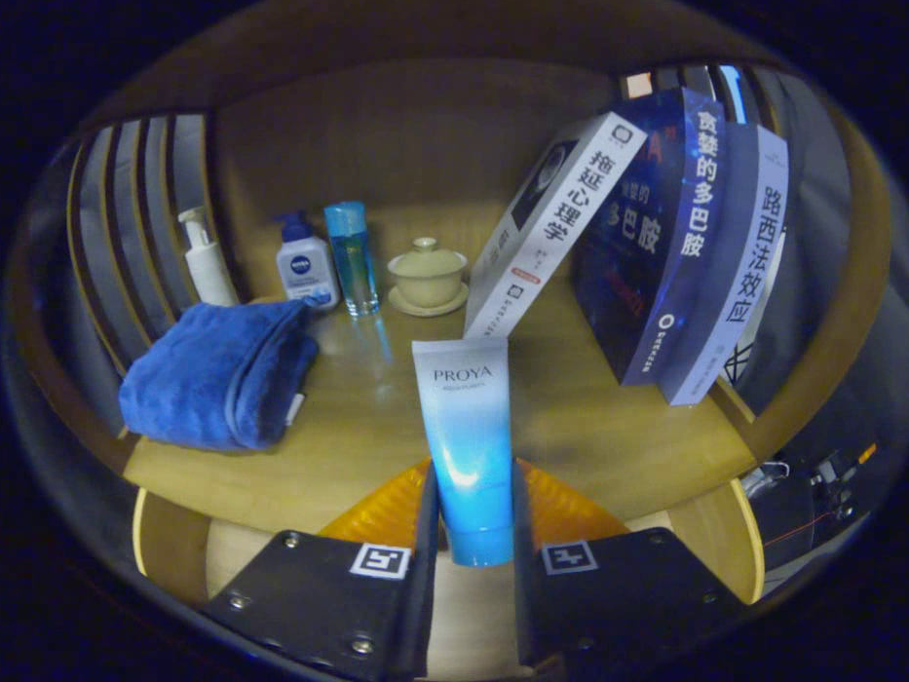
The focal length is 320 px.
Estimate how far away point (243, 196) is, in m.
0.28
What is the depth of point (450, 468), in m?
0.12
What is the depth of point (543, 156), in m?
0.29
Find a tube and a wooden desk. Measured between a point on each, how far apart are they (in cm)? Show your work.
Tube: at (466, 438), depth ≈ 11.9 cm
Wooden desk: at (586, 419), depth ≈ 21.2 cm
Gap across the image ≈ 8.4 cm
Depth gap = 21.2 - 11.9 = 9.3 cm
Total distance = sqrt(gap across the image^2 + depth gap^2) = sqrt(8.4^2 + 9.3^2) = 12.5 cm
